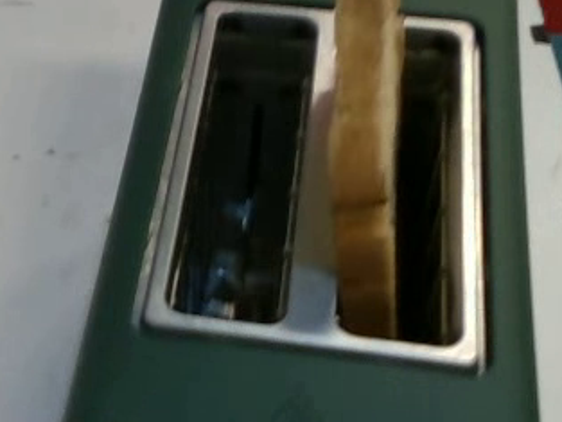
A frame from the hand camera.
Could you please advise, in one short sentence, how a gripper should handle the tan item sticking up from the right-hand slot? Grip the bread gently by its exposed top part and lift it straight up so it doesn't get crushed or torn.
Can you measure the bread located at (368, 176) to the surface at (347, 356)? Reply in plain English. Measured in 3D, the distance from the bread located at (368, 176) to the surface at (347, 356) is 5.0 cm.
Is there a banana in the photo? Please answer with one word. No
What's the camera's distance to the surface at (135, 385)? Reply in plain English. Measured from the camera, the surface at (135, 385) is 28.8 cm away.
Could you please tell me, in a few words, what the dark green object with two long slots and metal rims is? A two-slot toaster
